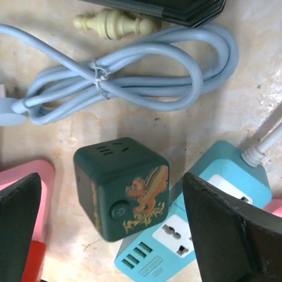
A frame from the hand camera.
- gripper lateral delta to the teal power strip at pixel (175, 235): right: 2 in
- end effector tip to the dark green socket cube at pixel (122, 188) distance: 1 in
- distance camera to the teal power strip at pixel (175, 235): 8 in
